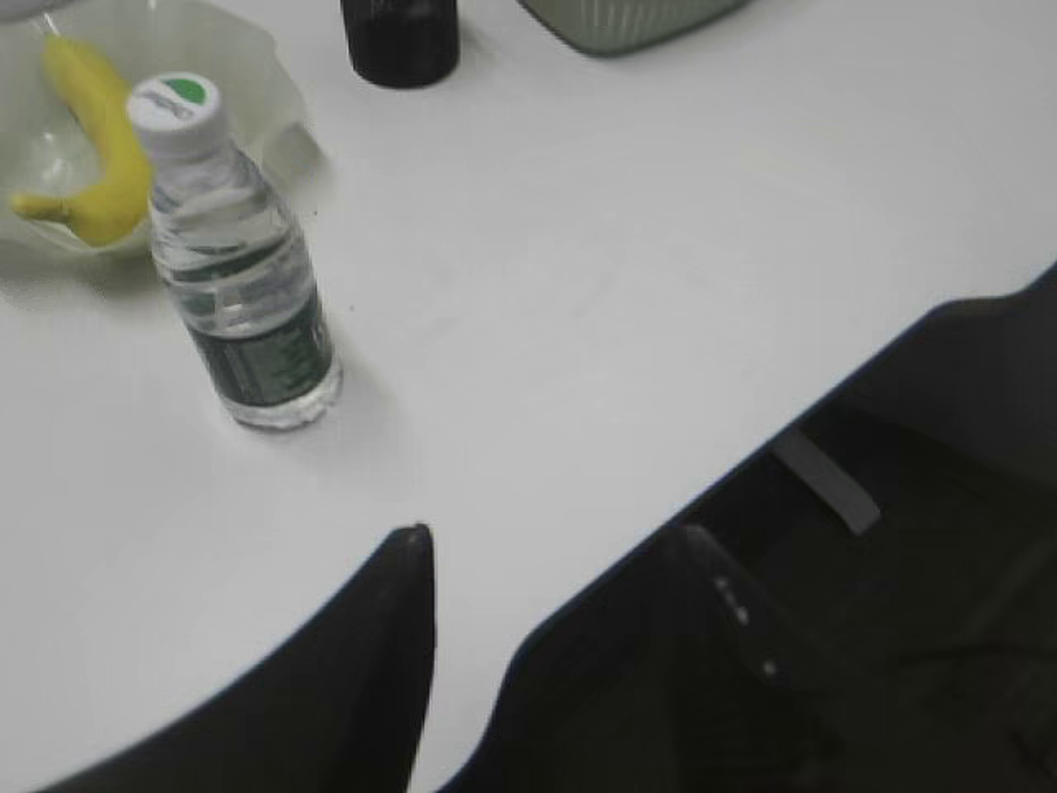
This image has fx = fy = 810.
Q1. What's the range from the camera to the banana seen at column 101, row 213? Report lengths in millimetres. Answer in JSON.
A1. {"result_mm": 410}

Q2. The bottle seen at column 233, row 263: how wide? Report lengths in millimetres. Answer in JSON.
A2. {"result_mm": 53}

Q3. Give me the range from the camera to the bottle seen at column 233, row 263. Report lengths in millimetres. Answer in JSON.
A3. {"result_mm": 307}

